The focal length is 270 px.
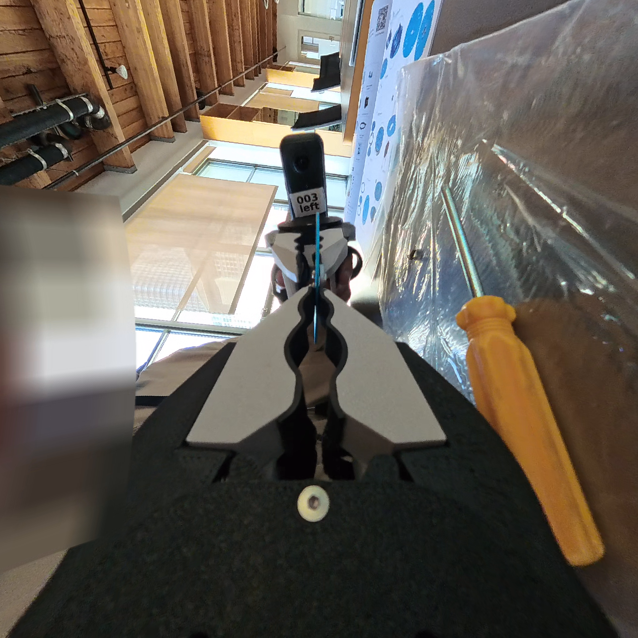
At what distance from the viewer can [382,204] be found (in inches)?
11.29

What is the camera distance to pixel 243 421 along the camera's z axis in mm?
69

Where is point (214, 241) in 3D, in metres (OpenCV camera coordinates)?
(-1.089, -0.814, 2.797)

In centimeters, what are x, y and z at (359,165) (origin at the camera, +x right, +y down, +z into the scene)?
(6.5, -24.8, 43.3)

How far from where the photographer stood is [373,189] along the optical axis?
343mm

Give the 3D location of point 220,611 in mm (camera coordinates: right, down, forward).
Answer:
(-14, 42, 38)

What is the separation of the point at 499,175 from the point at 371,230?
0.237m

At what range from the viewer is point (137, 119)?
12.164 ft

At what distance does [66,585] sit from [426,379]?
0.283 ft

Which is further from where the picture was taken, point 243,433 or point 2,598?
point 2,598

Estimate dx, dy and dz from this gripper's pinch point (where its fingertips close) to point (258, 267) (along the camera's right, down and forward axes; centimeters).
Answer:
(-65.2, -54.4, 274.4)

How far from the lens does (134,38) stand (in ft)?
10.771

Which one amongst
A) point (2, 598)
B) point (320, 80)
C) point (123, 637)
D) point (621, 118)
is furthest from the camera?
point (320, 80)

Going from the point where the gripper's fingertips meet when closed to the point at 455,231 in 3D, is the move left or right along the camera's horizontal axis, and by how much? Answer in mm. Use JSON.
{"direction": "right", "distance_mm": 67}

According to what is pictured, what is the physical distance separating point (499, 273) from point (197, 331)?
2.399 m

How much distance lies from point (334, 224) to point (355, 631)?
0.930ft

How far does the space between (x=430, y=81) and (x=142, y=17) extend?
507.5cm

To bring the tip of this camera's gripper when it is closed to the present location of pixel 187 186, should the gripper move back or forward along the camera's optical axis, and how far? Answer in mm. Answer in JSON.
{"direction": "forward", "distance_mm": 3238}

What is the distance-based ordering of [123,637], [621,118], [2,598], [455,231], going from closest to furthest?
[123,637] < [621,118] < [455,231] < [2,598]

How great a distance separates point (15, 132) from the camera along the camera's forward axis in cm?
189.4

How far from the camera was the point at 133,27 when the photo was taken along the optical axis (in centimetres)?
322.2

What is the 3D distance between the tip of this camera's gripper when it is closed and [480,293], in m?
0.082

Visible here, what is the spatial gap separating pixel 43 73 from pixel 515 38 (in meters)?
4.178

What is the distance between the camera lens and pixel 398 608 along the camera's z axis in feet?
0.126

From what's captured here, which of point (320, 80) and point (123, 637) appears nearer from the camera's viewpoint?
point (123, 637)

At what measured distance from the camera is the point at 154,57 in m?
3.798
